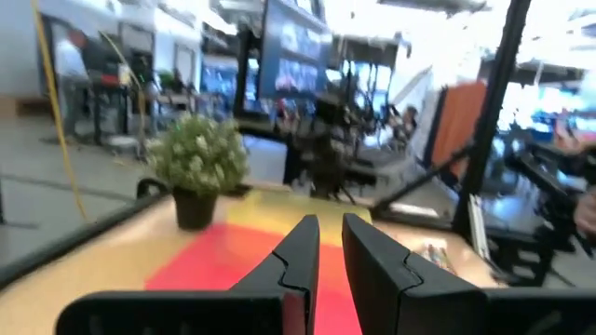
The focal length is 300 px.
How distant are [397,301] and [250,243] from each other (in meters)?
0.433

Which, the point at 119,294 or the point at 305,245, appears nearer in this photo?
the point at 119,294

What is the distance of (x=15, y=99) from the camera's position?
3836 millimetres

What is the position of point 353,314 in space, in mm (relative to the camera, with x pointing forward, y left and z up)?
(415, -73, -199)

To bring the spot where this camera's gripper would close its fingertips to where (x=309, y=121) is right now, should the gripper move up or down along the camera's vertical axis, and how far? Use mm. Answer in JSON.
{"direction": "up", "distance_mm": 117}

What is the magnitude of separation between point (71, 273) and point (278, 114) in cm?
43.7

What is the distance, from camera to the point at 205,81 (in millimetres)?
4411

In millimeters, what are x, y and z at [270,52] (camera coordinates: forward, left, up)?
(1217, 121, 478)

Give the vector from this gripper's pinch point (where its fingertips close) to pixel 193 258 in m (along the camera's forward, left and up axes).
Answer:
(0.290, 0.153, -0.097)

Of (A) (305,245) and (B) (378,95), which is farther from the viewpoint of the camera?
(B) (378,95)

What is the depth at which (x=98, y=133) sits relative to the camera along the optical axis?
3.727 metres

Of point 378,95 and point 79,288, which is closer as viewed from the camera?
point 79,288

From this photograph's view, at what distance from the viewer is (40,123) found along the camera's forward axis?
438.6 centimetres

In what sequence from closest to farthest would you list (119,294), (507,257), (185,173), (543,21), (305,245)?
(119,294) → (305,245) → (185,173) → (507,257) → (543,21)

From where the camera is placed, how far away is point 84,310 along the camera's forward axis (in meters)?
0.035

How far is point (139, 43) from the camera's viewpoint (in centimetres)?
415.6

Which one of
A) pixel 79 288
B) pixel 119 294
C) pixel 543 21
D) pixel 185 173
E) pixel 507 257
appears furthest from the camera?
pixel 543 21

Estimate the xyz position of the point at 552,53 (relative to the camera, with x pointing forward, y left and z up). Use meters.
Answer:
(3.557, -3.008, 1.399)

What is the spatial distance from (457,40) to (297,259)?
4697mm

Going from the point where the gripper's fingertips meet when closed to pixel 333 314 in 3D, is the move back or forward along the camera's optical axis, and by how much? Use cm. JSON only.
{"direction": "forward", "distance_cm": 30.1}

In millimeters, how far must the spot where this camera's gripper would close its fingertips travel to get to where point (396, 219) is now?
728

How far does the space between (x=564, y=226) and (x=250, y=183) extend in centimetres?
83.0

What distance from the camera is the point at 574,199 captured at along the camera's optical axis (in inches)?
28.49

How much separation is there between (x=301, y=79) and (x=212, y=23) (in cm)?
342.2

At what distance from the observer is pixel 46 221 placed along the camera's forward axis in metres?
2.082

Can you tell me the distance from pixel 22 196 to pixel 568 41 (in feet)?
18.733

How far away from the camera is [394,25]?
4010 mm
